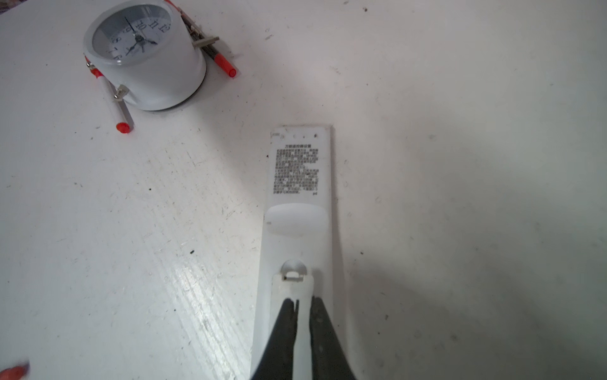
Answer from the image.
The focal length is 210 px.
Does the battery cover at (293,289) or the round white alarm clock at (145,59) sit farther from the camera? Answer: The more distant is the round white alarm clock.
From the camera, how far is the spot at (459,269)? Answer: It's 0.145 metres away.
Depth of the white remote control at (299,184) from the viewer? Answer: Approximately 0.155 metres.
